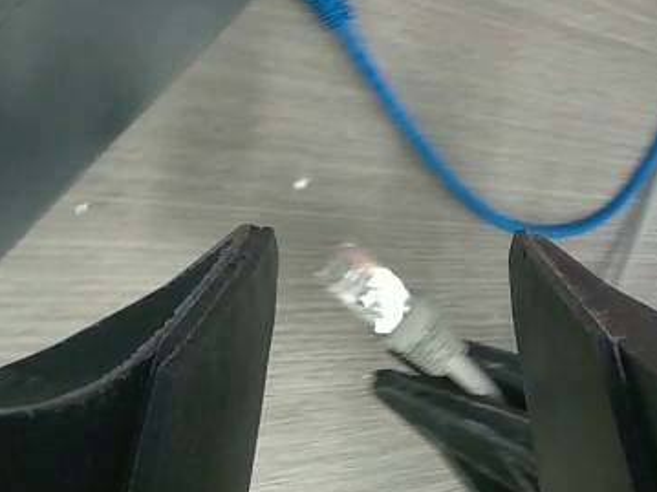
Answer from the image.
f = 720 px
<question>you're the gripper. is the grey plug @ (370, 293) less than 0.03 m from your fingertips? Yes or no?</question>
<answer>Yes</answer>
